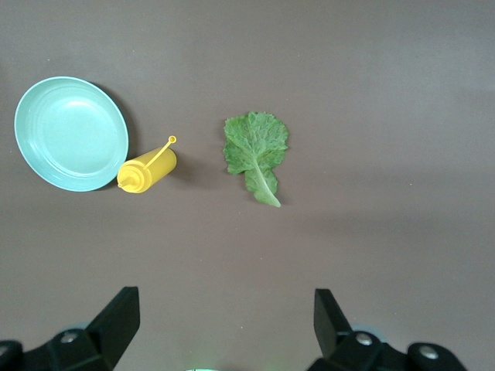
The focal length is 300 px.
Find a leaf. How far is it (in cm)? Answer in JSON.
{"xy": [255, 147], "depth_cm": 51.7}
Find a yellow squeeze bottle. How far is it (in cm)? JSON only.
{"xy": [141, 171], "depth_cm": 40.2}
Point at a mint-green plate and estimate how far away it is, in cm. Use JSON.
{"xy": [71, 131], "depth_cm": 53.2}
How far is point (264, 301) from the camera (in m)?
0.62
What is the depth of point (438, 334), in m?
0.63
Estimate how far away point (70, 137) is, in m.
0.54
